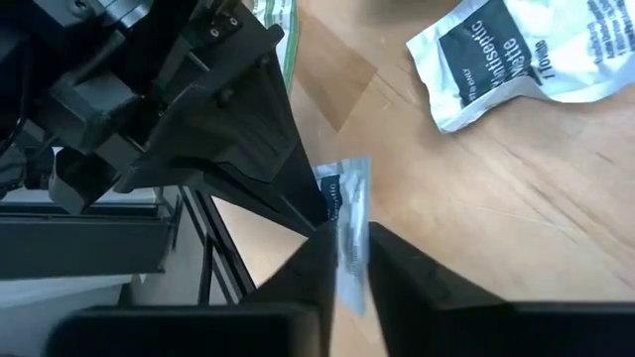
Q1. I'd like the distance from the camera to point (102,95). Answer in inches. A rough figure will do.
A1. I'd say 3 inches.

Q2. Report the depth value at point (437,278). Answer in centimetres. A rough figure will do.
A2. Looks like 7 centimetres.

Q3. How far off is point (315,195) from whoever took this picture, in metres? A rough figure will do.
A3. Its depth is about 0.14 metres.

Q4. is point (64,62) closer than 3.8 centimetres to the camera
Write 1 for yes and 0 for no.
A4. 0

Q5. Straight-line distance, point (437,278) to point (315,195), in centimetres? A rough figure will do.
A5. ~8 centimetres

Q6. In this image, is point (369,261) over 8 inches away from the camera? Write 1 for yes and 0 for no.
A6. 0

